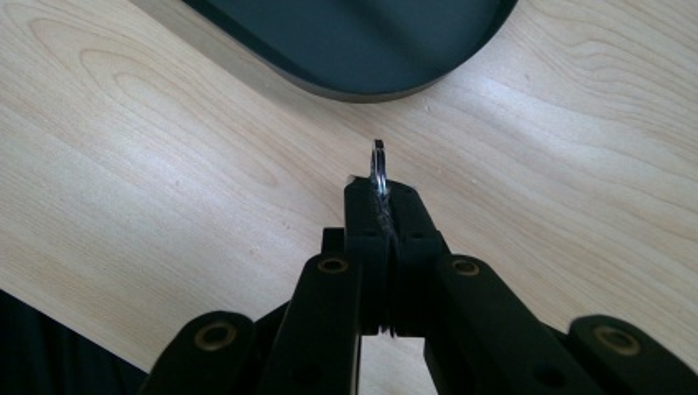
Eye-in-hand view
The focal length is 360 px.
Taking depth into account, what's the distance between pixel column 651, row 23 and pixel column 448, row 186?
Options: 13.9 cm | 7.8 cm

13.9 cm

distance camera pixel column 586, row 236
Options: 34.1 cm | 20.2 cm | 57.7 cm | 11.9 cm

20.2 cm

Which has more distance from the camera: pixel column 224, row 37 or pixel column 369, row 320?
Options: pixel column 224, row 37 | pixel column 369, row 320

pixel column 224, row 37

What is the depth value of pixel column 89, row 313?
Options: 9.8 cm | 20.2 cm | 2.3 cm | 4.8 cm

20.2 cm

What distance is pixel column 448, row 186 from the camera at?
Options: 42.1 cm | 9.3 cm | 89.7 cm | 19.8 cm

19.8 cm

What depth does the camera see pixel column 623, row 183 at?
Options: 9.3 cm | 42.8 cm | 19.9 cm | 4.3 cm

19.9 cm

